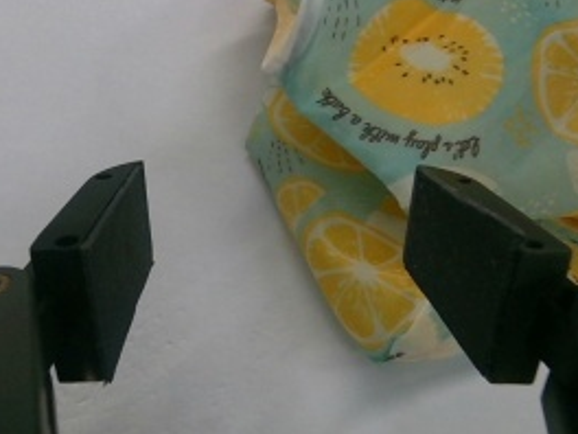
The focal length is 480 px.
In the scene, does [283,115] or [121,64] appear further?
[121,64]

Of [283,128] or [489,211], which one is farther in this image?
[283,128]

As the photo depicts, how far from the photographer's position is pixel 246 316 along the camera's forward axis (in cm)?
16.4

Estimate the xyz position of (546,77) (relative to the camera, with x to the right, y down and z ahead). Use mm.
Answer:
(80, -44, 155)

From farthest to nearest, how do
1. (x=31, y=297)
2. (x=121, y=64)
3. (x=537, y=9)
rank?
(x=121, y=64)
(x=537, y=9)
(x=31, y=297)

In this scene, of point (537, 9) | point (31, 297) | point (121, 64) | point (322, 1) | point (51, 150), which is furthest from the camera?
point (121, 64)

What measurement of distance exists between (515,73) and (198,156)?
0.118m

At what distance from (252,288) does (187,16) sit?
15.7cm

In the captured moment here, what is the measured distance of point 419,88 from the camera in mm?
146

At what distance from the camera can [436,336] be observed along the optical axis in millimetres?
142

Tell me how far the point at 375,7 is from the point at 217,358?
0.401 feet

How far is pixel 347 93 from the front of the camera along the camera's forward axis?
14.6cm

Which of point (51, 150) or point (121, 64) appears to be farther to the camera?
point (121, 64)

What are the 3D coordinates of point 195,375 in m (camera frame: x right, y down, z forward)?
(-0.030, 0.051, 0.150)

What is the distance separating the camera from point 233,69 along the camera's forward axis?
0.230 metres

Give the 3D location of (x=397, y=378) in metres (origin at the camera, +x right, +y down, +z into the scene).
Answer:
(0.036, 0.054, 0.164)

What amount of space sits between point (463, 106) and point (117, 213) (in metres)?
0.107

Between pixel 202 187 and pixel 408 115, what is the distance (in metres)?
0.085

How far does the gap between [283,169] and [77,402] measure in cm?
10.5

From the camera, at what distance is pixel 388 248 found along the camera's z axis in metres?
0.156

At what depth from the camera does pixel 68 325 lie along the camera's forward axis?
0.075 meters

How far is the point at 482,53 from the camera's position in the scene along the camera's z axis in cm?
15.2

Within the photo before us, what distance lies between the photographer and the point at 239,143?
0.672 feet
